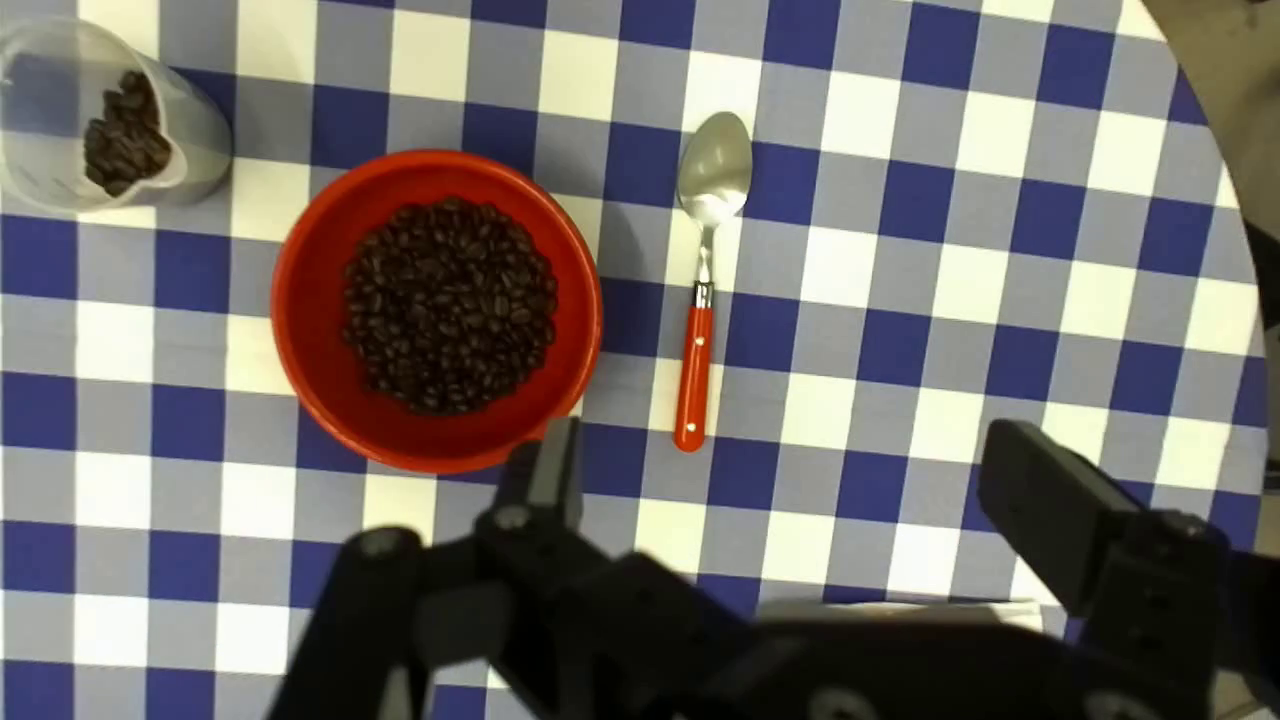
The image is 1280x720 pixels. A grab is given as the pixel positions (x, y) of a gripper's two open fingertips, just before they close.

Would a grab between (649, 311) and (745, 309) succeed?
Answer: Yes

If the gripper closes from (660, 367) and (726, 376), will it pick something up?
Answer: Yes

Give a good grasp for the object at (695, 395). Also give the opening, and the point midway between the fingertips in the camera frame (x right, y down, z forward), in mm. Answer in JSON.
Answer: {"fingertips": [[662, 353], [725, 358]], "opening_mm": 37, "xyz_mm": [32, -2, 427]}

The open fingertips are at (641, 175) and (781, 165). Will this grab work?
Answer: Yes

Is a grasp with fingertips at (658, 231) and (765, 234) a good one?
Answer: No

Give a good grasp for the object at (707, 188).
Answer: [[656, 171], [765, 168]]

